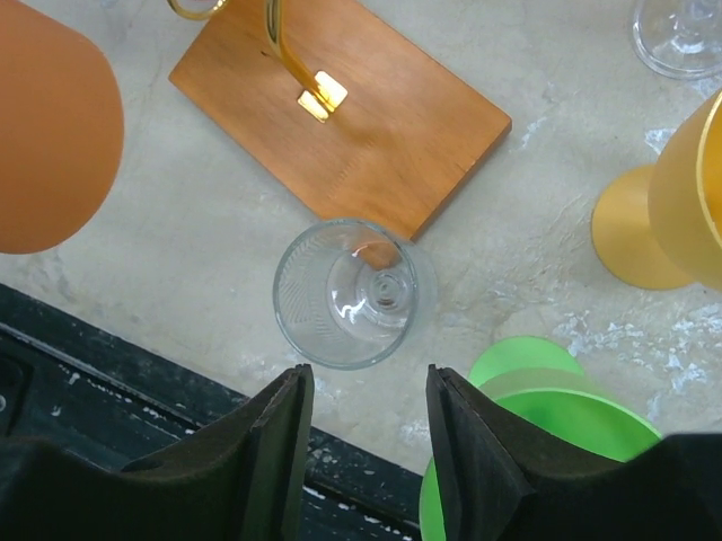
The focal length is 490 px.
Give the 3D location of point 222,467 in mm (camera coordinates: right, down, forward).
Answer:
(-19, 27, 68)

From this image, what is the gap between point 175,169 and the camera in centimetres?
37.3

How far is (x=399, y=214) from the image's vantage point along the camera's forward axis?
30.2cm

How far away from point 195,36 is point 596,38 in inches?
10.47

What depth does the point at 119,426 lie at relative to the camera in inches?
15.06

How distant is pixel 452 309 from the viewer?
1.032 ft

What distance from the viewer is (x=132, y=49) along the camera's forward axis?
38.6 centimetres

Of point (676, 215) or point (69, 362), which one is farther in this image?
point (69, 362)

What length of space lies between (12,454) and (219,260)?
33.8 cm

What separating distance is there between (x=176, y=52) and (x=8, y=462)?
0.402 m

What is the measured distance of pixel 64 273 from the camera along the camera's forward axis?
0.400m

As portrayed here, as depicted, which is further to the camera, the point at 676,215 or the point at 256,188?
the point at 256,188

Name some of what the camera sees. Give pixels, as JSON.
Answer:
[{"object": "green glass", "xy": [555, 411]}]

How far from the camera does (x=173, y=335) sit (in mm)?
372

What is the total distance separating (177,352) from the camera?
37.1 cm

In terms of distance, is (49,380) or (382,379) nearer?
(382,379)

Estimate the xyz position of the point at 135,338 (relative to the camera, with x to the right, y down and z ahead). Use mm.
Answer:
(-173, 53, 381)

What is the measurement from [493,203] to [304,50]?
0.160 m
